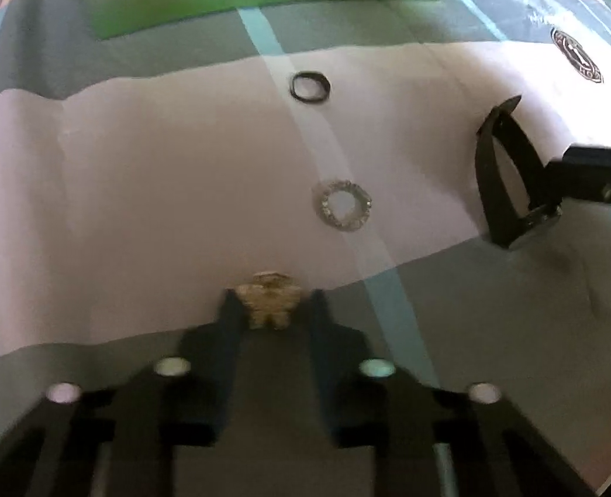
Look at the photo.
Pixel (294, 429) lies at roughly 11.7 centimetres from the camera.
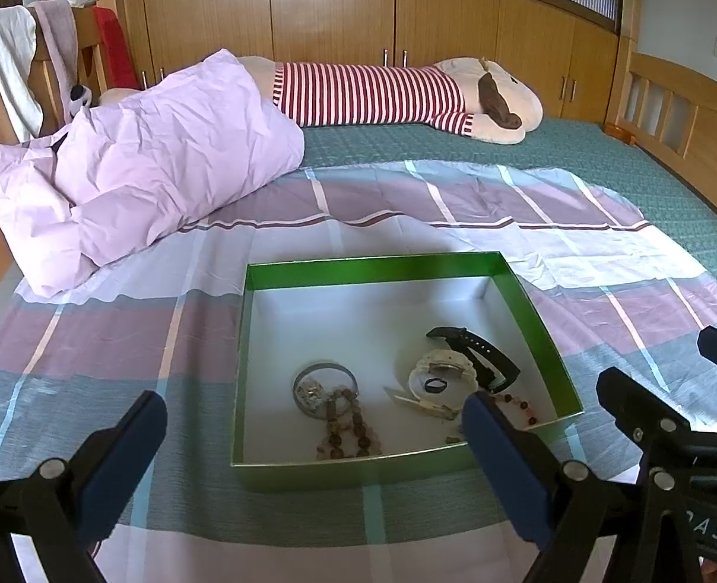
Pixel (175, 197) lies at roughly 46.5 centimetres from the camera.
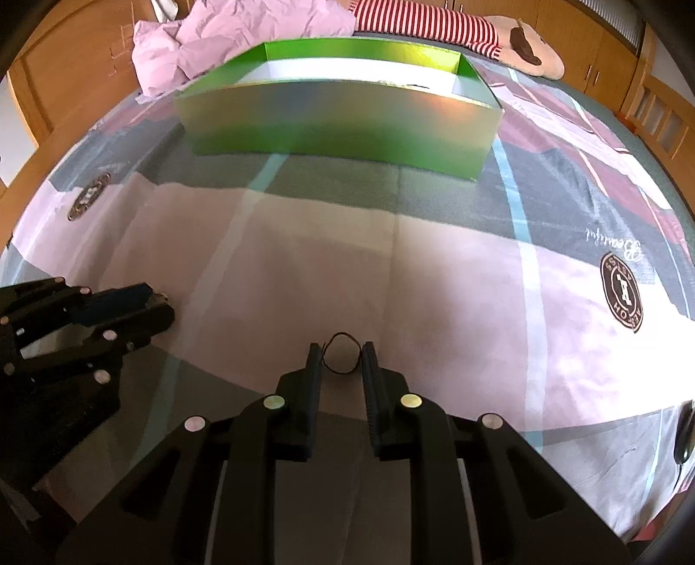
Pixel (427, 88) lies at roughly 27.9 centimetres from the camera.
